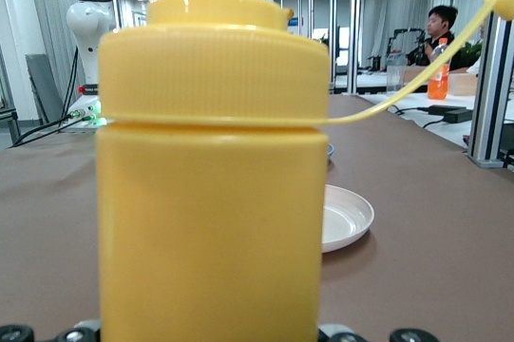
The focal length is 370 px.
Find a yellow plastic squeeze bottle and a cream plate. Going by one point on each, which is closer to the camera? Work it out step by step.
Yellow plastic squeeze bottle: pixel (213, 162), depth ~ 7.4 cm
Cream plate: pixel (348, 212), depth ~ 50.8 cm
Compare the depths: 7.4 < 50.8
Closer to the camera: yellow plastic squeeze bottle
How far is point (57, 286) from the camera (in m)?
0.386
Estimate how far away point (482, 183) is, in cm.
60.9
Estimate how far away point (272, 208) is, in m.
0.079
